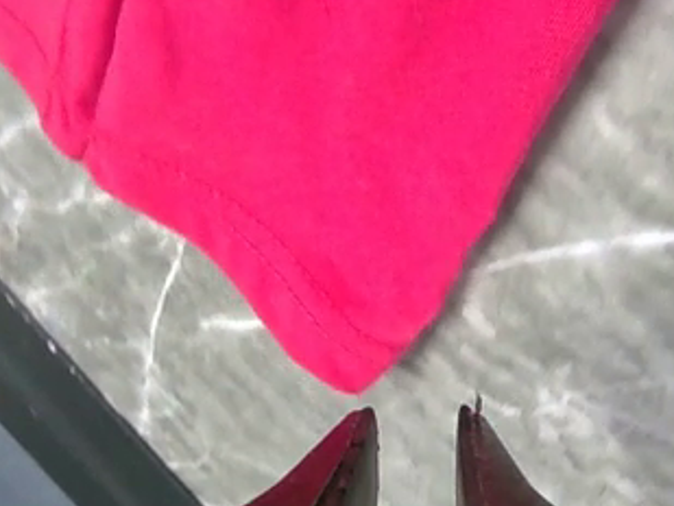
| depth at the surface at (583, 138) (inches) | 6.2 |
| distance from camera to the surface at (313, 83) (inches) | 7.5 |
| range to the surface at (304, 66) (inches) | 7.4 |
